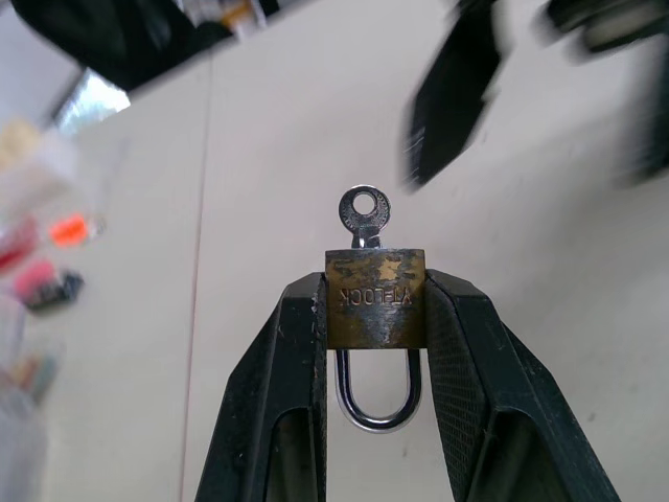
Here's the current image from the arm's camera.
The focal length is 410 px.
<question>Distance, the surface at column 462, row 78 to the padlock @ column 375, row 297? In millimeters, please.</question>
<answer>88 millimeters.</answer>
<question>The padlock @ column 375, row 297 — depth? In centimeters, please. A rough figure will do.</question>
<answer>9 centimeters.</answer>
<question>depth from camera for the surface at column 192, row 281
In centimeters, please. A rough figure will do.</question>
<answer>31 centimeters.</answer>
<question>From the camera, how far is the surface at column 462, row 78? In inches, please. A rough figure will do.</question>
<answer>5 inches.</answer>
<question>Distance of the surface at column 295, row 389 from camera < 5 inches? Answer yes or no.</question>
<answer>Yes.</answer>
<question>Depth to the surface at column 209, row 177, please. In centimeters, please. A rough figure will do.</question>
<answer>39 centimeters.</answer>
